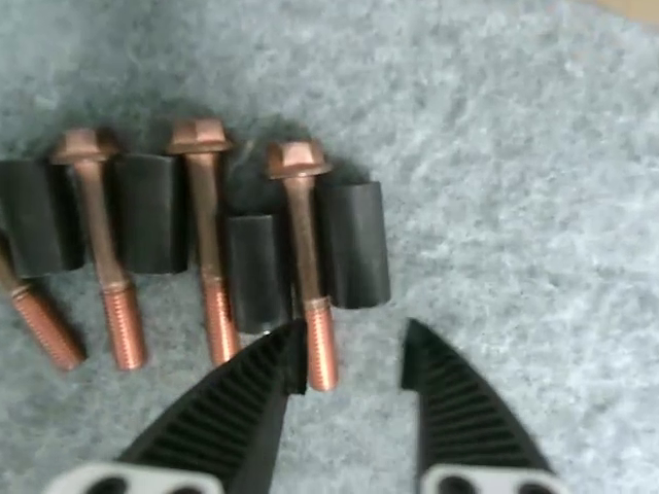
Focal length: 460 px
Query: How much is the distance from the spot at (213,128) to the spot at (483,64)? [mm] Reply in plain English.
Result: Best guess: 76 mm.
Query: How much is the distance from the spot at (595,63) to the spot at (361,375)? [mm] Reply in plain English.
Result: Best guess: 111 mm.
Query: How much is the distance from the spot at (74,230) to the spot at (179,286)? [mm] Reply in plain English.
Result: Best guess: 34 mm.
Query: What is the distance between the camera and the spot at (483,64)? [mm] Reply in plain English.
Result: It's 129 mm away.
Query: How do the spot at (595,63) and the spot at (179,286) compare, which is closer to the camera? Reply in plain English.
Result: It's the spot at (595,63).
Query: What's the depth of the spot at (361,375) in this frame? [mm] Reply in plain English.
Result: About 145 mm.
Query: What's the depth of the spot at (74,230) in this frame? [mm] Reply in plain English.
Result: Roughly 139 mm.
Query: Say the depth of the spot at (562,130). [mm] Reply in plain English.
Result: 130 mm from the camera.
